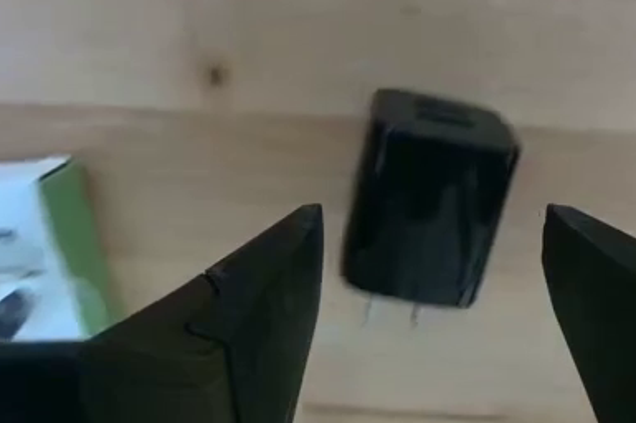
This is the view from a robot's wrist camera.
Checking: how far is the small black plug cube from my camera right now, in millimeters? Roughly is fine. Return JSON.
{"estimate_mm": 120}
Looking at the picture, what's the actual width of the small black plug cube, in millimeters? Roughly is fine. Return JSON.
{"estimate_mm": 34}
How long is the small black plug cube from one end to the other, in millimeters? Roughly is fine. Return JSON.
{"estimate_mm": 48}
